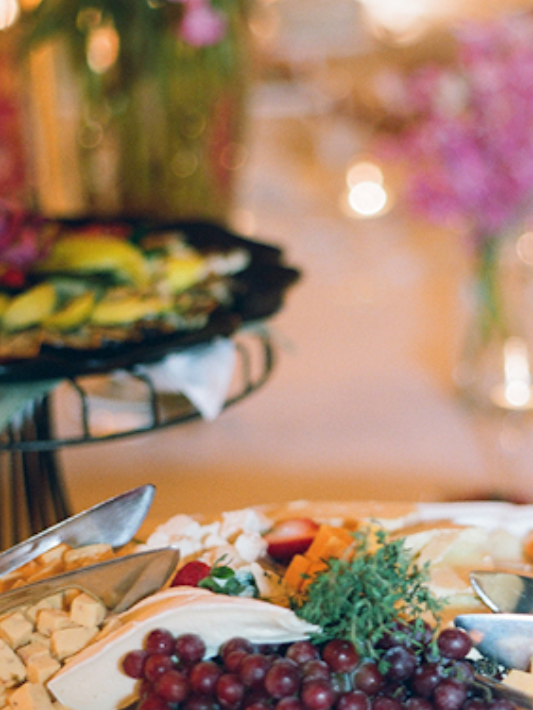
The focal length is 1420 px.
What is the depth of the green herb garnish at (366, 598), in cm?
113.1
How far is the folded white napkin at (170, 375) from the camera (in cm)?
162.9
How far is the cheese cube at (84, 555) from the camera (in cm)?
129.4
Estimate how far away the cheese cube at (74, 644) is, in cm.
116.4
